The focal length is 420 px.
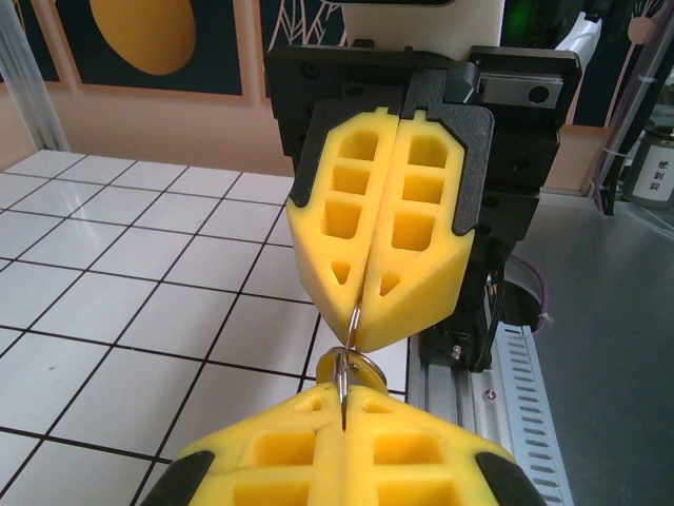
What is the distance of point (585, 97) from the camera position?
628mm

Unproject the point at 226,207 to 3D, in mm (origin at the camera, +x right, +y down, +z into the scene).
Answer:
(-165, -74, 637)

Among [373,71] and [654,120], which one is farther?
[654,120]

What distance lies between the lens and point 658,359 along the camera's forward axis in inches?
16.86

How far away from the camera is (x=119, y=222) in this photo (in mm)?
595

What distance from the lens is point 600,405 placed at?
1.266 feet

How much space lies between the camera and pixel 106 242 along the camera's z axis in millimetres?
559

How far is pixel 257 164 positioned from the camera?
2.562 ft

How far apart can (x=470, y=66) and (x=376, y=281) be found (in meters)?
0.076

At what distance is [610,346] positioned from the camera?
441mm

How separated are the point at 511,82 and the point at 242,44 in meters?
0.640

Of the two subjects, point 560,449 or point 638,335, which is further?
point 638,335

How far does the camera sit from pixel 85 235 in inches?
22.44

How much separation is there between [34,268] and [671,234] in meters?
0.875

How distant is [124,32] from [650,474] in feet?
2.927

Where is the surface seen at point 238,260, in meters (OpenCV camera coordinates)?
(-0.124, 0.007, 0.537)

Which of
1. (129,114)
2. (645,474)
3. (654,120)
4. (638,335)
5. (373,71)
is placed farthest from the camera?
(129,114)
